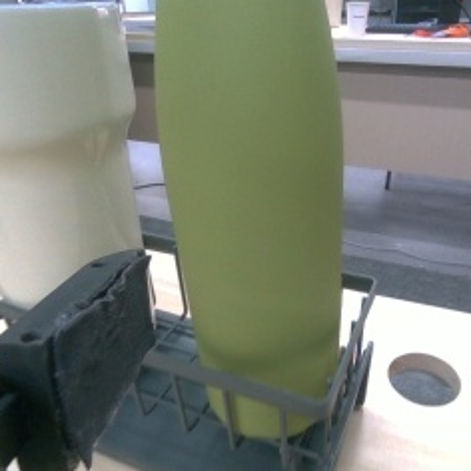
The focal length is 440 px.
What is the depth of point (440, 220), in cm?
190.6
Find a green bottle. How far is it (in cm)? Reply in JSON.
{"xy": [250, 200], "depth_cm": 14.4}
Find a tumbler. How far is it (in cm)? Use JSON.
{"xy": [22, 128], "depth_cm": 16.7}
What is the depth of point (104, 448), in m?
0.250
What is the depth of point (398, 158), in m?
1.442
